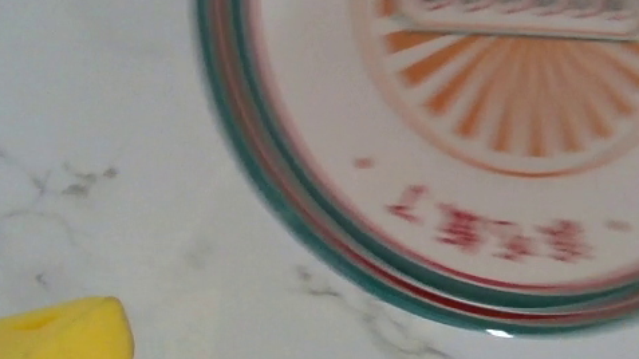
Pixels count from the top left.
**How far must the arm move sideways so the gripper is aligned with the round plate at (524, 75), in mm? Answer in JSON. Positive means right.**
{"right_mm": 41}

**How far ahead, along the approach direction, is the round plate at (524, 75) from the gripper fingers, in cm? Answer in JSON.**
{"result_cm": 9}

